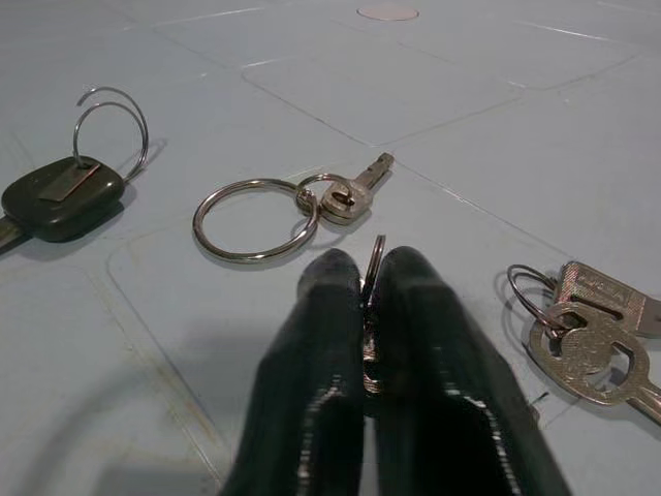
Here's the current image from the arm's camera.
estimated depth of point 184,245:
14.1 centimetres.
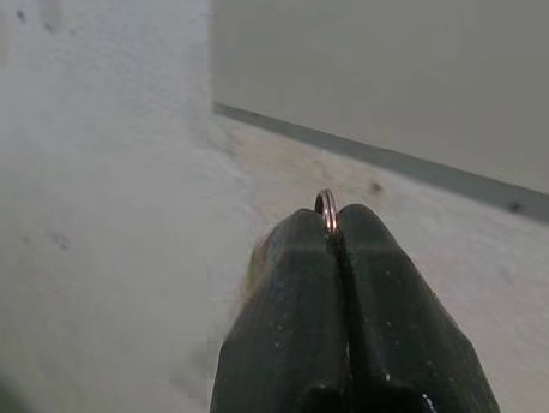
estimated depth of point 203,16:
22.7 centimetres.
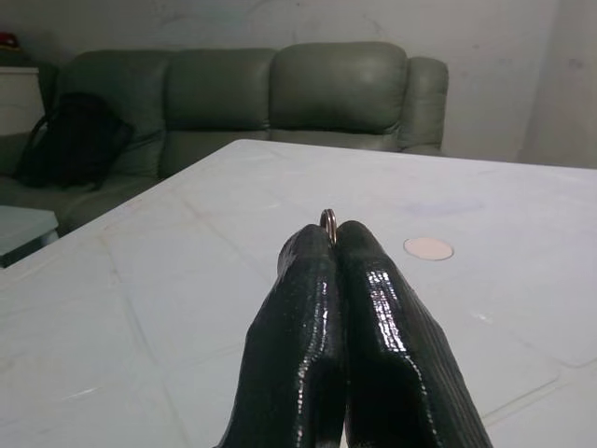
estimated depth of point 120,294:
32.6 centimetres.
